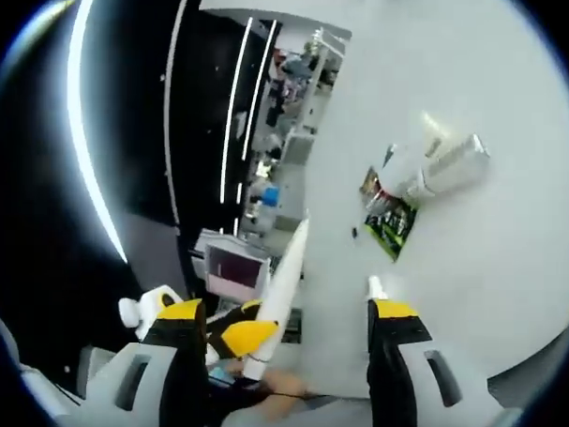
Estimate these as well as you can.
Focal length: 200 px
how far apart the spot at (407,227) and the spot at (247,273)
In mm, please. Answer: 645 mm.
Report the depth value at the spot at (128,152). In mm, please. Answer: 1905 mm.
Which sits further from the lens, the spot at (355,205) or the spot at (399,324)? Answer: The spot at (355,205).
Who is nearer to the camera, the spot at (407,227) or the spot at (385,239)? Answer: The spot at (407,227).
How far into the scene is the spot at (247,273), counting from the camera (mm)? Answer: 753 mm.
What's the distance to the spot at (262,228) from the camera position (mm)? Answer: 3839 mm.
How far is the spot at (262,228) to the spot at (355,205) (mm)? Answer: 3485 mm.
